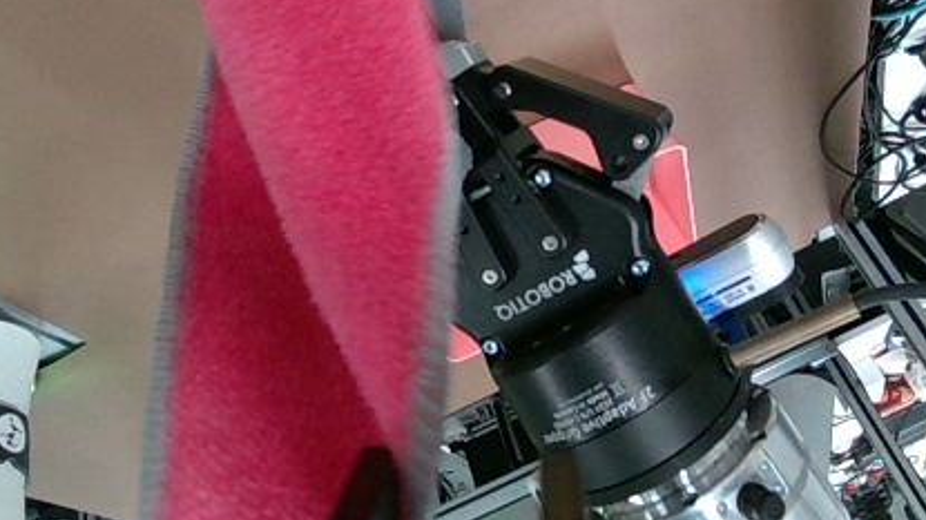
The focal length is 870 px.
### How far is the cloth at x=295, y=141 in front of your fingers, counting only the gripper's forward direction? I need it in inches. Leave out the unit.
0.7

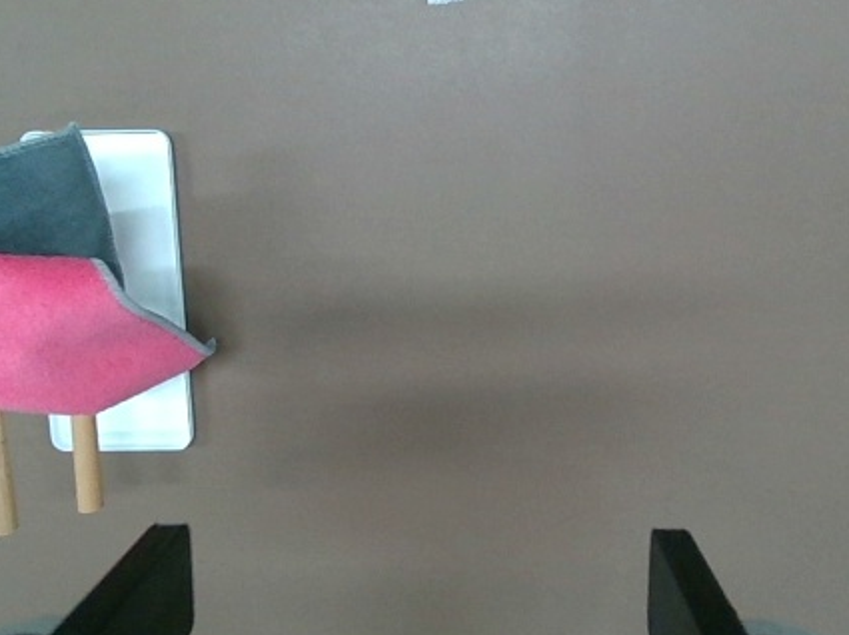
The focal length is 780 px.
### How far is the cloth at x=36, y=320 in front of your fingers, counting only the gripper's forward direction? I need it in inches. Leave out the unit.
10.6

